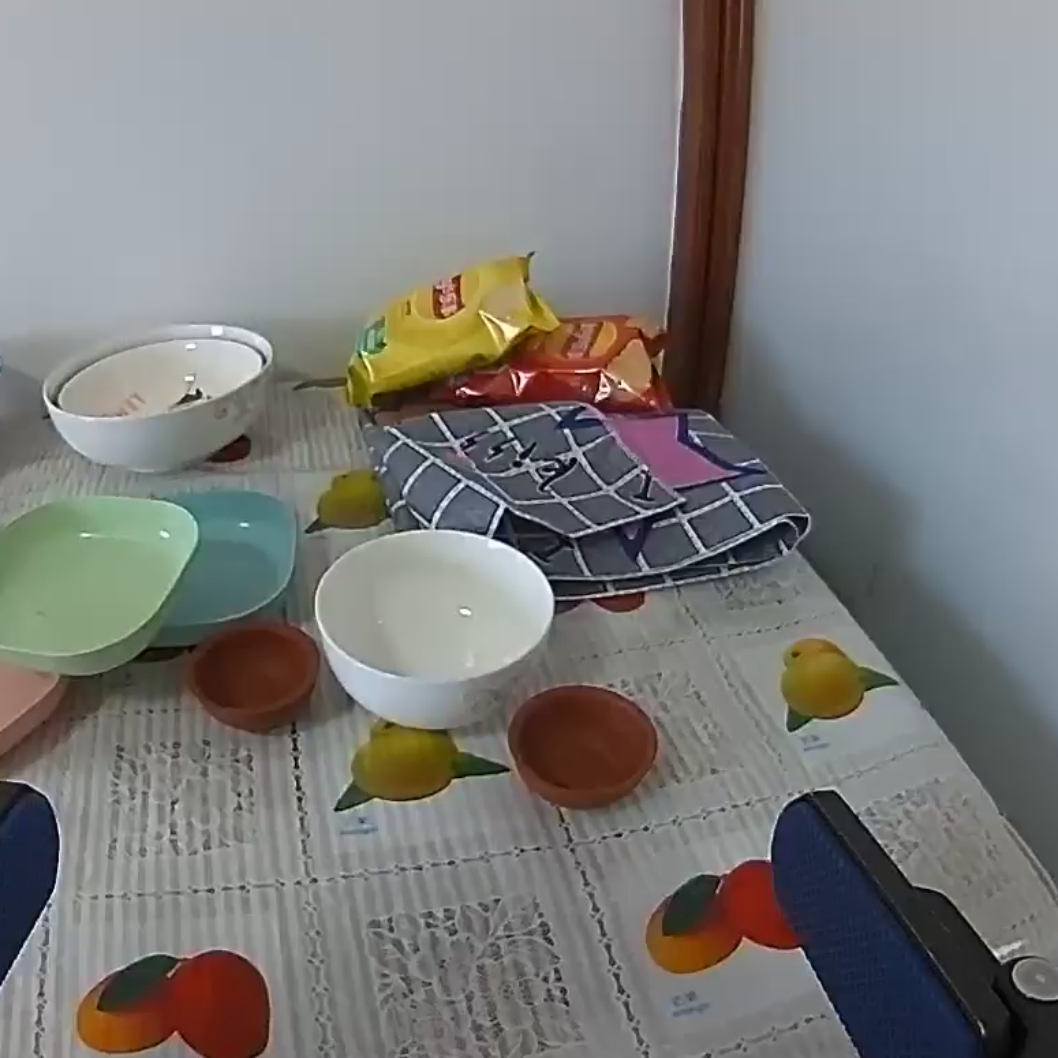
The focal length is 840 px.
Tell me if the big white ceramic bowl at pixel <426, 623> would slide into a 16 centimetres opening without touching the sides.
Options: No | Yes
Yes
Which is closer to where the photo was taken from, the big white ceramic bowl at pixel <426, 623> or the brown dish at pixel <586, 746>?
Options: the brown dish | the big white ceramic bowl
the brown dish
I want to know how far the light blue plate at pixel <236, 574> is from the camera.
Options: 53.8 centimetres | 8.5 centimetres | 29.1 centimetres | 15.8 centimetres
53.8 centimetres
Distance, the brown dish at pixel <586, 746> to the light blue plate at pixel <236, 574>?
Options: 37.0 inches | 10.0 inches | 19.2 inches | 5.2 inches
10.0 inches
